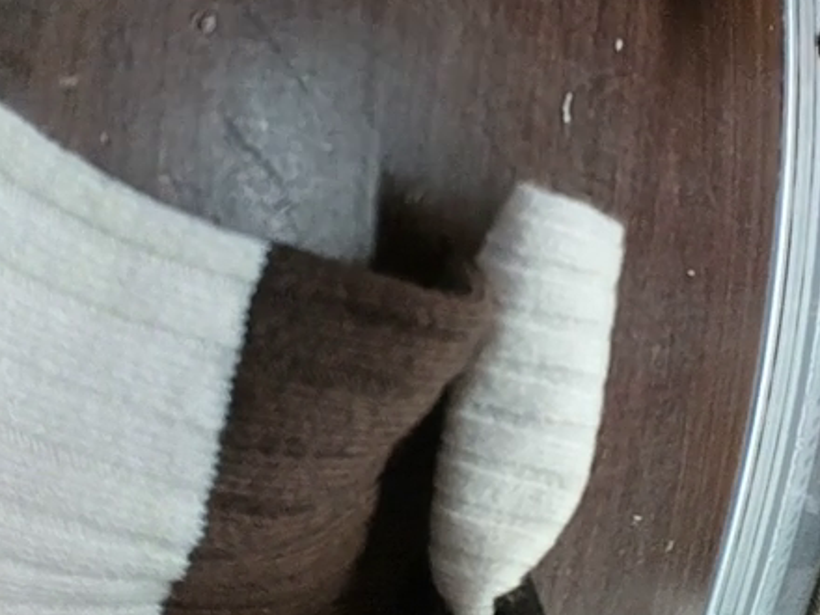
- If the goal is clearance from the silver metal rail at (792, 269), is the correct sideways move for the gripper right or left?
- left
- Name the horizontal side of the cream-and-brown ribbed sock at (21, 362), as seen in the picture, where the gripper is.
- right
